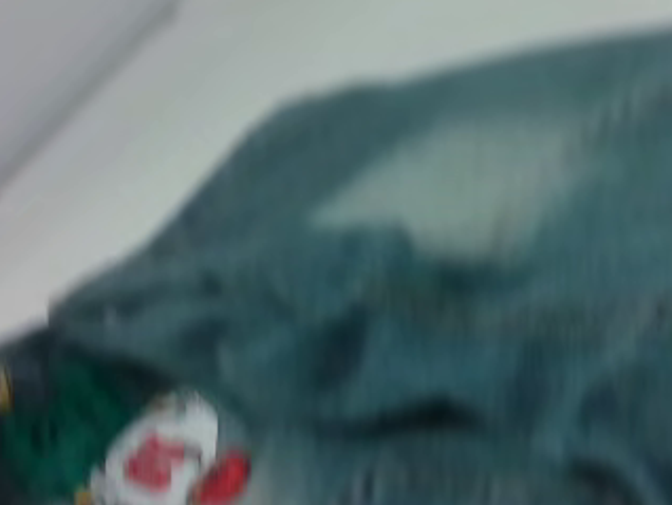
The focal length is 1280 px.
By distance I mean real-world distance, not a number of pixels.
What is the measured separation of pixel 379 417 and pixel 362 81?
0.295m

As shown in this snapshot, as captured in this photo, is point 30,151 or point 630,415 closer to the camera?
point 630,415

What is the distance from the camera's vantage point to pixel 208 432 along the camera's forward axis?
48.9 cm

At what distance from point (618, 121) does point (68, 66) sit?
639 millimetres

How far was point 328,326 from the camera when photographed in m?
0.419

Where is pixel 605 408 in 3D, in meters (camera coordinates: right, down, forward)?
(0.069, 0.040, 0.325)

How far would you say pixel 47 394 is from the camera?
54.3 centimetres

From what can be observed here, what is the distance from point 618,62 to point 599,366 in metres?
0.174

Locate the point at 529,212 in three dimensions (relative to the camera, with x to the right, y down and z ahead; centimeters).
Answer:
(6.7, -1.4, 44.3)

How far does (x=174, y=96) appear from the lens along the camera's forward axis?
86.4 cm

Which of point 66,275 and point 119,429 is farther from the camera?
point 66,275

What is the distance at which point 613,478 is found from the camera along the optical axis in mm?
321

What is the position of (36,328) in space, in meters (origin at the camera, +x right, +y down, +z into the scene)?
(-0.135, 0.034, 0.590)

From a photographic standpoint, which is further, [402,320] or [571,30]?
[571,30]

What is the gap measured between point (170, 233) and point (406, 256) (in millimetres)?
265

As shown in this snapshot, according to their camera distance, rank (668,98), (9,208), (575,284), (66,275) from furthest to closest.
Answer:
1. (9,208)
2. (66,275)
3. (668,98)
4. (575,284)

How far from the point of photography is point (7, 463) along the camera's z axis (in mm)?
525

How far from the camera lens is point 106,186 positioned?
0.813 meters

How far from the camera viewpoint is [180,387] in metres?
0.511

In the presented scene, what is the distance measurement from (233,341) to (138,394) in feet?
0.212

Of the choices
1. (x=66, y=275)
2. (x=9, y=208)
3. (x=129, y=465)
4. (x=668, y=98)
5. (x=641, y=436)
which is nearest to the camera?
(x=641, y=436)

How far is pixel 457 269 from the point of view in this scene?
1.326ft

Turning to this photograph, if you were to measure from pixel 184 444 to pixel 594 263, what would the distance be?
0.189 metres
